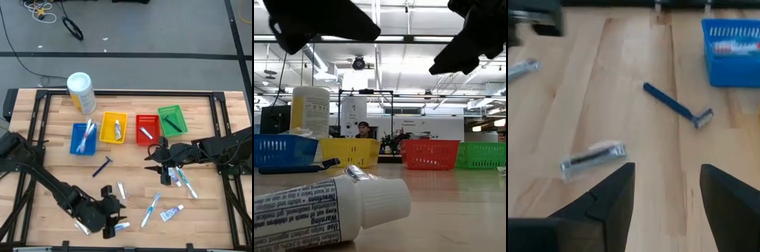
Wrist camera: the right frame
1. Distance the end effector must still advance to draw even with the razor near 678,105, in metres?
0.23 m in the pointing direction.
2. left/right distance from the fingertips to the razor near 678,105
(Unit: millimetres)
Estimate: 29 mm right.
